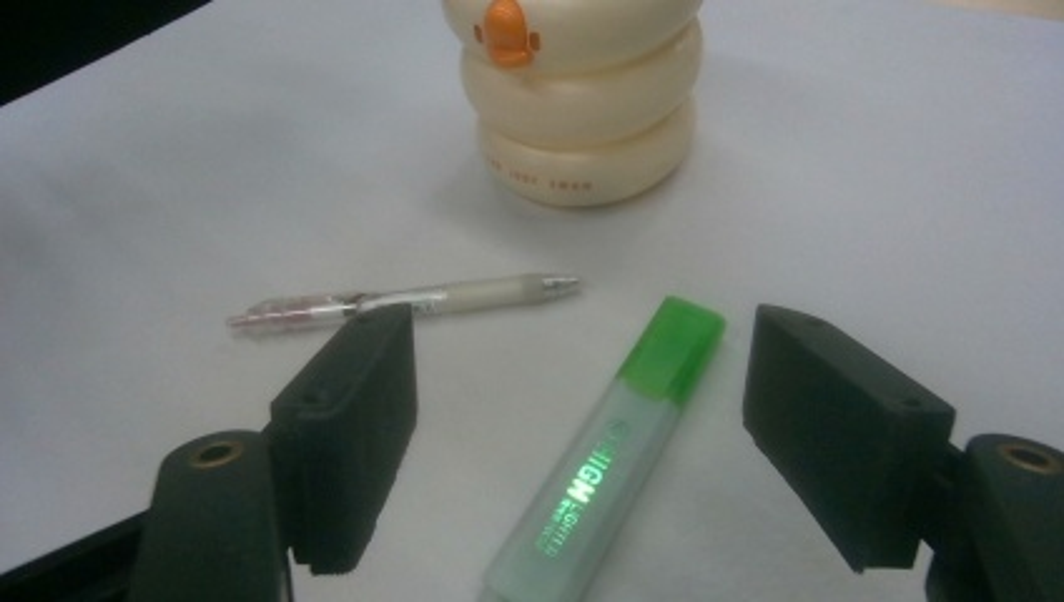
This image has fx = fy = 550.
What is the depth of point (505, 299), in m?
0.216
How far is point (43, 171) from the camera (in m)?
0.331
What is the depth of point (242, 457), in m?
0.064
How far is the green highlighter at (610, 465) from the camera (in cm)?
15.9
